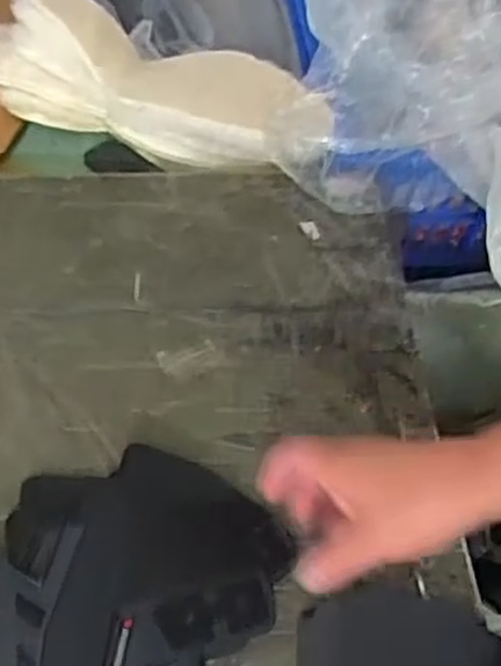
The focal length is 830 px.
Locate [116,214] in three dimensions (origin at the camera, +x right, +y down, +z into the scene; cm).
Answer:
(-10.7, -9.4, 65.7)

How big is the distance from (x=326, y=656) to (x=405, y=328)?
0.842 ft

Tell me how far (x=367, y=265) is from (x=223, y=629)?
309 millimetres

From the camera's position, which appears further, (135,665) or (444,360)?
(444,360)

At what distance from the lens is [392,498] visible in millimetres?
436

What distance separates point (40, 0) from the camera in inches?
26.73

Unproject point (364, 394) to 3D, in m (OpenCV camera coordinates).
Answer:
(0.082, 0.045, 0.606)

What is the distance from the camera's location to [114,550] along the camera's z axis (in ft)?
1.60

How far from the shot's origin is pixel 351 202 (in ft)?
2.18

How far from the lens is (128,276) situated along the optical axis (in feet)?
2.06

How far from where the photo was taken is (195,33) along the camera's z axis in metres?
0.80

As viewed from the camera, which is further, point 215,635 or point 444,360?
point 444,360

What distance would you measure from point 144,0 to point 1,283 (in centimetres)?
35.7

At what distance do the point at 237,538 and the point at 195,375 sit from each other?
126 mm

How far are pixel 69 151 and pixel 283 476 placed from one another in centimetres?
40.5

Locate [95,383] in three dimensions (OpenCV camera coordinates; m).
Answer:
(-0.110, 0.036, 0.578)

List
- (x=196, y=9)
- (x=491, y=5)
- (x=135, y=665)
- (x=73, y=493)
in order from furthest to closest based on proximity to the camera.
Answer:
(x=196, y=9) > (x=491, y=5) > (x=73, y=493) > (x=135, y=665)

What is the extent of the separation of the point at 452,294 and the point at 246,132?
0.26m

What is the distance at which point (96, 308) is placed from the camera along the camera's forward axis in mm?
610

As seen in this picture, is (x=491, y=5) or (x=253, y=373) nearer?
(x=253, y=373)

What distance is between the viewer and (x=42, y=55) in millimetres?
683

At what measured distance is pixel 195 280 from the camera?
0.64 m

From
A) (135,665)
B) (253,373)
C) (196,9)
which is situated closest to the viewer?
(135,665)
